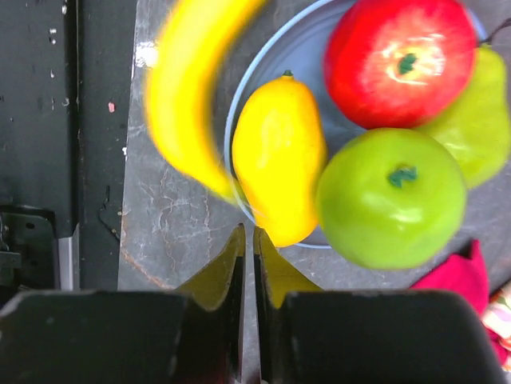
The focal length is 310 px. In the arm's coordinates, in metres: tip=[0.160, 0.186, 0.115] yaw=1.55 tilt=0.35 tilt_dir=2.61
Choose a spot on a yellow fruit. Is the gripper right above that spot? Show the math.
Yellow fruit: at (279, 144)
Going straight down, the gripper lands at: (231, 168)
Gap right in the picture ≈ 0.027 m
Gap up in the picture ≈ 0.024 m
Picture right, in the arm's axes = (cos(yaw), sin(yaw)) = (cos(1.55), sin(1.55)) = (0.021, 1.000)
Picture up, in the arm's axes = (-sin(yaw), cos(yaw)) = (-1.000, 0.021)
Move = gap right * picture right + gap up * picture up = 0.027 * (0.021, 1.000) + 0.024 * (-1.000, 0.021) = (-0.023, 0.028) m
New position = tip + move = (0.160, 0.186) + (-0.023, 0.028) = (0.137, 0.214) m
Length of the move = sqrt((-0.023)^2 + 0.028^2) = 0.036 m
Lined up (within 0.02 m)? 0.036 >= 0.02, so no
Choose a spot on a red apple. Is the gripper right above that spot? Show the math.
Red apple: at (400, 58)
Going straight down, the gripper lands at: (231, 168)
Gap right in the picture ≈ 0.078 m
Gap up in the picture ≈ 0.073 m
Picture right, in the arm's axes = (cos(yaw), sin(yaw)) = (cos(1.55), sin(1.55)) = (0.021, 1.000)
Picture up, in the arm's axes = (-sin(yaw), cos(yaw)) = (-1.000, 0.021)
Move = gap right * picture right + gap up * picture up = 0.078 * (0.021, 1.000) + 0.073 * (-1.000, 0.021) = (-0.071, 0.080) m
New position = tip + move = (0.160, 0.186) + (-0.071, 0.080) = (0.089, 0.266) m
Length of the move = sqrt((-0.071)^2 + 0.080^2) = 0.107 m
Lined up (within 0.02 m)? 0.107 >= 0.02, so no
